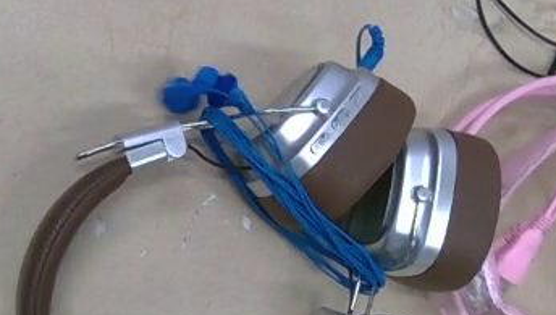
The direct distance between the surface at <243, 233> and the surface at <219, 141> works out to 4.5cm.
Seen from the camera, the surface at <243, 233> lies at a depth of 33.2cm.
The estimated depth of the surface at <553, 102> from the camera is 43.9cm.
